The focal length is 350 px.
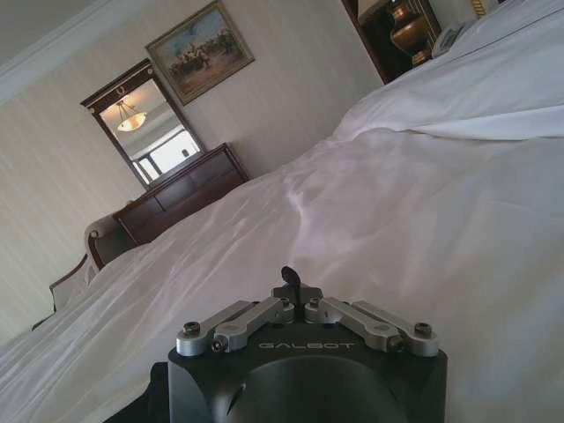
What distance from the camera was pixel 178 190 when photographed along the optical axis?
2.875m

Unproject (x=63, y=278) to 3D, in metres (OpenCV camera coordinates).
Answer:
(-2.141, 0.634, 3.401)

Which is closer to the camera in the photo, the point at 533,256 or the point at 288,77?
the point at 533,256

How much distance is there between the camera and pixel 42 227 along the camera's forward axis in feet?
10.939

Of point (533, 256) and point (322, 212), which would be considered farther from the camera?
point (322, 212)

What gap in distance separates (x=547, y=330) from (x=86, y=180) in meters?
3.699

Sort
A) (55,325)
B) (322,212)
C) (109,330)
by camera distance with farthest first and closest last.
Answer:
(55,325)
(109,330)
(322,212)

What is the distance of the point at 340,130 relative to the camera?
3.868ft

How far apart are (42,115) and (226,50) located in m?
1.793

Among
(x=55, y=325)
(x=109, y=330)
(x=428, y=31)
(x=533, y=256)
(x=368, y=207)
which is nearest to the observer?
(x=533, y=256)

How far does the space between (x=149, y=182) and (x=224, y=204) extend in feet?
7.628

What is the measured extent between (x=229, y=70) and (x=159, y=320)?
3089mm

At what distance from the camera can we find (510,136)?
33.3 centimetres

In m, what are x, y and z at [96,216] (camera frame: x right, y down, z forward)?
(-1.769, 0.020, 3.337)

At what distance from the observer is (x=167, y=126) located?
10.501ft

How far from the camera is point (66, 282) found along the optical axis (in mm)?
3319

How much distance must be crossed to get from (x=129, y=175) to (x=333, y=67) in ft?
7.134

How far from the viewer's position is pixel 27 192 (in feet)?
10.697

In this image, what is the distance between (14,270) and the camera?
3.396m

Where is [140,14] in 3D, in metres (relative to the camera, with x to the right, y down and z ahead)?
(-1.217, -1.766, 3.018)

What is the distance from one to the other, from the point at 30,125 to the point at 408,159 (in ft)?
12.241

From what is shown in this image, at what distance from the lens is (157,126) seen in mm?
3193

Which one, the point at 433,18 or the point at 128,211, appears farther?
the point at 128,211
